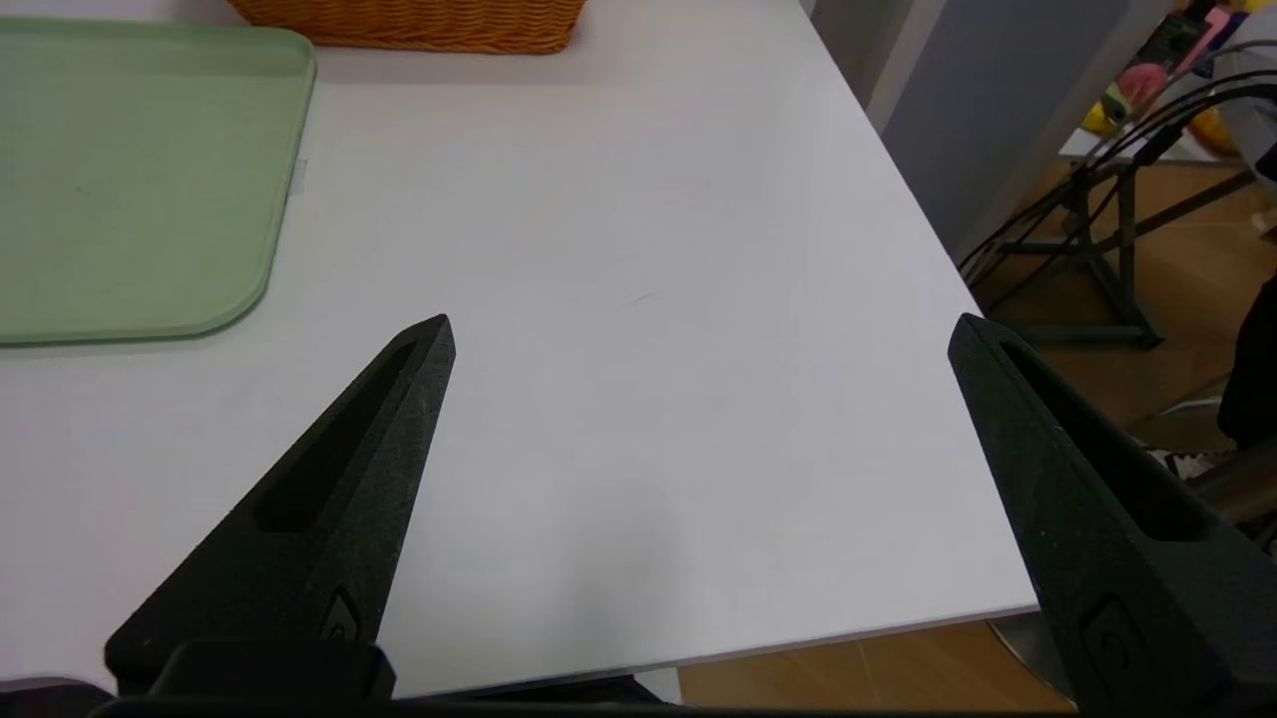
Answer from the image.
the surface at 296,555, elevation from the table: 196 millimeters
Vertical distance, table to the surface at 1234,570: 209 millimeters
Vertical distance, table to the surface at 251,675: 205 millimeters
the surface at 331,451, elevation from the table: 187 millimeters
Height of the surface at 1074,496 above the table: 200 millimeters
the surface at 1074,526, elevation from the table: 198 millimeters
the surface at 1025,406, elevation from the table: 196 millimeters
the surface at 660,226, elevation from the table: 0 millimeters
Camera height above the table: 269 millimeters
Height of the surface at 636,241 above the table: 0 millimeters
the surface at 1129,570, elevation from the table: 205 millimeters
